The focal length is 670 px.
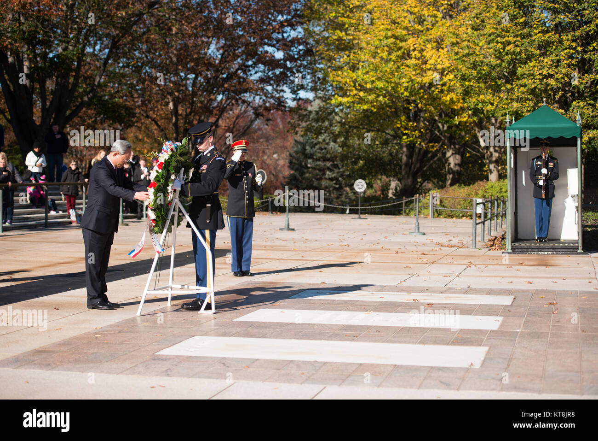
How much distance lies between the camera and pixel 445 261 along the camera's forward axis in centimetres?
1277

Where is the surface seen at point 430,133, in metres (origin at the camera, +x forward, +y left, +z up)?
(37.34, -7.33, 4.85)

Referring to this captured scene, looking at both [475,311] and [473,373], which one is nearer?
[473,373]

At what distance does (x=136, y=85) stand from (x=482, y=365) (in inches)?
1123

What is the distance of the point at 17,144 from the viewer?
1528 inches

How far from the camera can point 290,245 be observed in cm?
1581

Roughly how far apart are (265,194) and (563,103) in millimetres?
21041

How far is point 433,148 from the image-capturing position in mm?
36344

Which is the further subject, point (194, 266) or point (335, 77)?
point (335, 77)

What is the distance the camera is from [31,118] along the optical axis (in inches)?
1073

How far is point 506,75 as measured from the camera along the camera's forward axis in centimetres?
2750

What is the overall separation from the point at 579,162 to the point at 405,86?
18226 mm

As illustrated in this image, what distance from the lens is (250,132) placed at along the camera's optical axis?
45.4 meters

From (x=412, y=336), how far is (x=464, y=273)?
4.79 meters

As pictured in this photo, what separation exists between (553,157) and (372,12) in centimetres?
2132

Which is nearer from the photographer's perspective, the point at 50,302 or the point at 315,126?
the point at 50,302

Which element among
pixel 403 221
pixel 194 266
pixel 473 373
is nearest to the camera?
pixel 473 373

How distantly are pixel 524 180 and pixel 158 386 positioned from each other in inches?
488

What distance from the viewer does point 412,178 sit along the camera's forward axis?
3888 cm

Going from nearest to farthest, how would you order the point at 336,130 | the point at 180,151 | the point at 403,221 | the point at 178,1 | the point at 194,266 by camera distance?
the point at 180,151
the point at 194,266
the point at 403,221
the point at 178,1
the point at 336,130

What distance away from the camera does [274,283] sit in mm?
10164

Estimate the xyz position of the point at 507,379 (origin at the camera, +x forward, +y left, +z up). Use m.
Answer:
(5.12, -1.60, -1.21)

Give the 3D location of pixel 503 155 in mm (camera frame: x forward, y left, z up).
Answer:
(36000, -10997, 3464)
